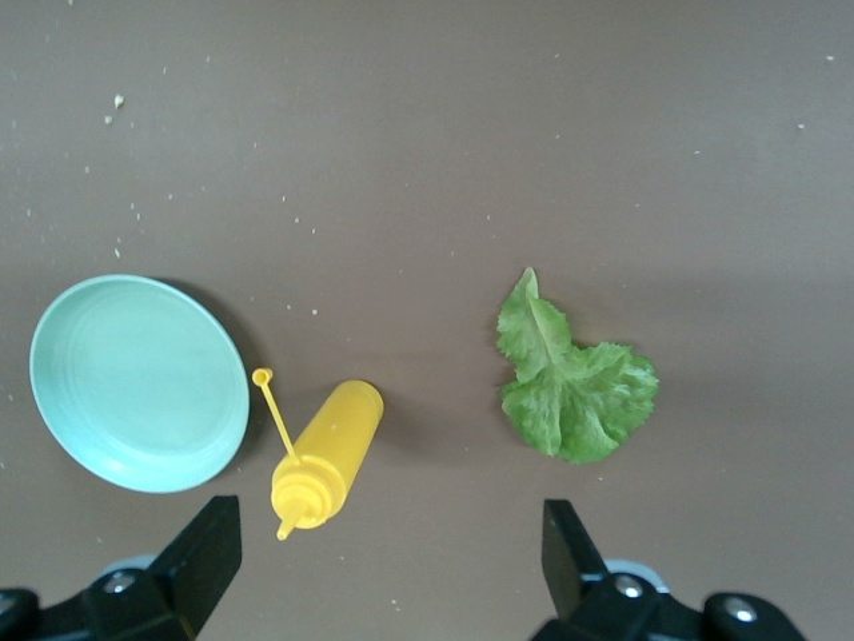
<question>How far do I shift left or right to line up with the green lettuce leaf? Reply in plain English.</question>
<answer>13.4 centimetres right, more or less.</answer>
<question>Looking down from my wrist, is the yellow squeeze bottle off to my left?</question>
<answer>Yes.</answer>
<question>State whether the mint green plate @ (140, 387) appears left or right of the gripper. Reply in plain English.</question>
<answer>Left, as far as I can tell.</answer>
<question>Tell me the along-axis distance from the gripper's tips to the green lettuce leaf. Reply in plain English.</question>
<answer>25.7 centimetres forward.</answer>
